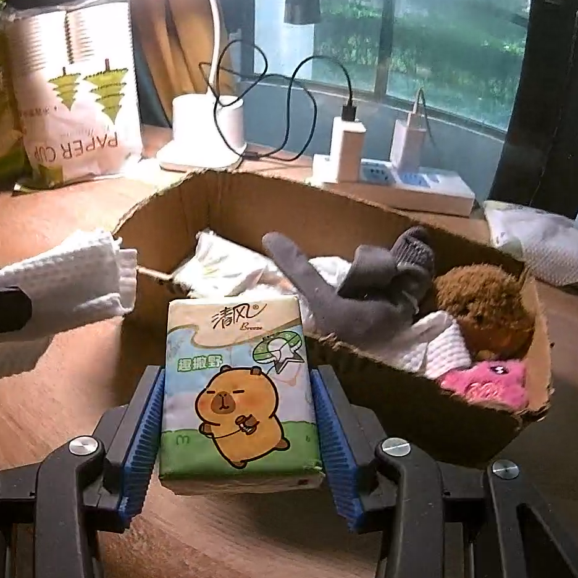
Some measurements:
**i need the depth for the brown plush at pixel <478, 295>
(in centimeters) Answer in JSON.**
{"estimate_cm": 18.5}

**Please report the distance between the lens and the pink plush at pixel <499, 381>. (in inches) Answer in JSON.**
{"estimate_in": 6.0}

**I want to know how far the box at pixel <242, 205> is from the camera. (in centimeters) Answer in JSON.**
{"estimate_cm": 30.1}

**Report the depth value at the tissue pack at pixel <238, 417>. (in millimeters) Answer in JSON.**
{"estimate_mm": 101}

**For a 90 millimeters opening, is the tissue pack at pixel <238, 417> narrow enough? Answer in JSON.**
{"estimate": true}

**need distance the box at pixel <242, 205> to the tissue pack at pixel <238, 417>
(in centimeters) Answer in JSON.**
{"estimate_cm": 22.1}

